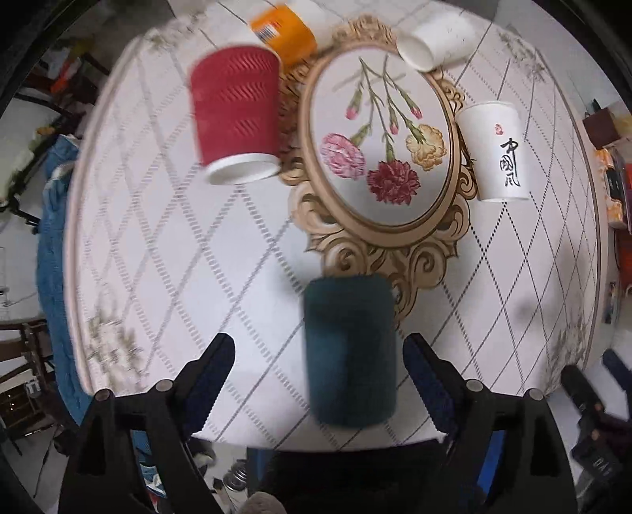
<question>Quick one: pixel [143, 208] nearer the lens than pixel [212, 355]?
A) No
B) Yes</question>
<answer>A</answer>
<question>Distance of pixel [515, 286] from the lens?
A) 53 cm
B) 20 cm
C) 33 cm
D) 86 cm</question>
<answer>B</answer>
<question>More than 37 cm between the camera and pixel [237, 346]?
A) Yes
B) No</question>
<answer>B</answer>
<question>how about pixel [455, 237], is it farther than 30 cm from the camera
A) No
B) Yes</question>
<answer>A</answer>
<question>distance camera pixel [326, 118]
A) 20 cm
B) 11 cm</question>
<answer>A</answer>
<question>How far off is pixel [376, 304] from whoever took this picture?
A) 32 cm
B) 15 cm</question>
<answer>B</answer>
